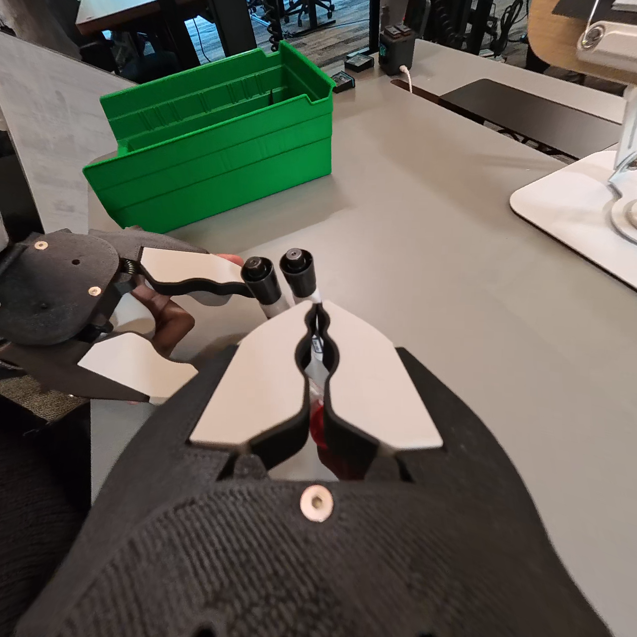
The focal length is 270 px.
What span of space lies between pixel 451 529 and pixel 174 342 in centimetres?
22.4

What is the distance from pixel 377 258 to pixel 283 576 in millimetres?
276

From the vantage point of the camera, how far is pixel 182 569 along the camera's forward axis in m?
0.04

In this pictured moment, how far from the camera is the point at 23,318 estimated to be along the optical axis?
0.14 meters

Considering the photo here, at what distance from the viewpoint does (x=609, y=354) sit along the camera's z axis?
0.20 meters

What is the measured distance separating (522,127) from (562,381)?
0.37m

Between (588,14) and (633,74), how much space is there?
5.0 centimetres

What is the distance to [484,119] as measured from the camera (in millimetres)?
403

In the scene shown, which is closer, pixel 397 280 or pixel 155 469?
pixel 155 469

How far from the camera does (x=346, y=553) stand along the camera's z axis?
0.04 meters

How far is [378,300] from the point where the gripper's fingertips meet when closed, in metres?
0.13

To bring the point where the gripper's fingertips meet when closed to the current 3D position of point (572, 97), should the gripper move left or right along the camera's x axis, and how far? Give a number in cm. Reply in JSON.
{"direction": "right", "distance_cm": 37.7}

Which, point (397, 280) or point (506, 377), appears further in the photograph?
point (397, 280)

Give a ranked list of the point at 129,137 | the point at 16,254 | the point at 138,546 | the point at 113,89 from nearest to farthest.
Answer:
the point at 138,546
the point at 16,254
the point at 129,137
the point at 113,89

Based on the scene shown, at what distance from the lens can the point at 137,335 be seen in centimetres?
15.3

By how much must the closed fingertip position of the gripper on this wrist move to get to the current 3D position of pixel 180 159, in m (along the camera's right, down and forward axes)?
(-0.151, -0.167, 0.148)

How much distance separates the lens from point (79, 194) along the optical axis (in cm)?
60.9

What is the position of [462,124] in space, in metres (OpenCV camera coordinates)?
(0.215, -0.290, 0.400)

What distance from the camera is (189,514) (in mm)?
49

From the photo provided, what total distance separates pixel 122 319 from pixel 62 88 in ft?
1.95

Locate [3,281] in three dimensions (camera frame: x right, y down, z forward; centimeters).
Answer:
(-16.6, -2.0, 14.1)

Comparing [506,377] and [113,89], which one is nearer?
[506,377]

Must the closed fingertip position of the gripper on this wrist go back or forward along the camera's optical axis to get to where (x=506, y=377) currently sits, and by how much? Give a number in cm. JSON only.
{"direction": "forward", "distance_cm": 6.0}

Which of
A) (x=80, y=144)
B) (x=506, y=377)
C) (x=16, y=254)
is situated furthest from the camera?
(x=80, y=144)

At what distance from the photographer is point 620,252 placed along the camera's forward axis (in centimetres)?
24.5

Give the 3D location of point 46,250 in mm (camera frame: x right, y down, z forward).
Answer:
(-156, -39, 153)

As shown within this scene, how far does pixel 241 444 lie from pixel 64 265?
0.17 metres
